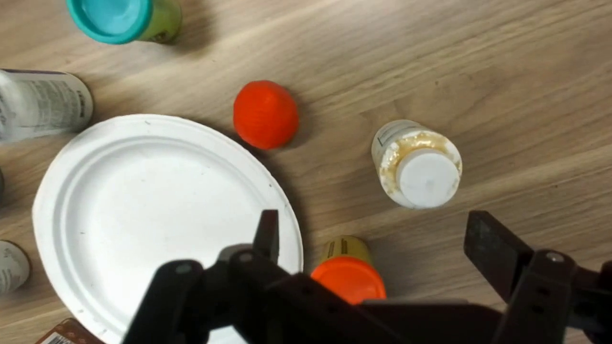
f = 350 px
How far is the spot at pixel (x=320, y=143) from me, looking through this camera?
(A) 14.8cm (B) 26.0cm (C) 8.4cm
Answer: B
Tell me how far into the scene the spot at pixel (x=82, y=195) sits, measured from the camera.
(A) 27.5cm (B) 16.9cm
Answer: A
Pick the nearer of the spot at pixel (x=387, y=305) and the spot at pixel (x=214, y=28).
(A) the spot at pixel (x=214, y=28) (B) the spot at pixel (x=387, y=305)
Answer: B
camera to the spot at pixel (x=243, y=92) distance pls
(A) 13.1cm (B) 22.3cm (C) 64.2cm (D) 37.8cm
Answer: B
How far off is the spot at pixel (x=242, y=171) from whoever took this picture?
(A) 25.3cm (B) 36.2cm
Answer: A
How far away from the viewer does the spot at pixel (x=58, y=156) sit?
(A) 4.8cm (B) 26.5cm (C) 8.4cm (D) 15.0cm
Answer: B
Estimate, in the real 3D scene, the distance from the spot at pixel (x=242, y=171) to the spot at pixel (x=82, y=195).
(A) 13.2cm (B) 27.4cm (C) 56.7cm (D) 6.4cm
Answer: A
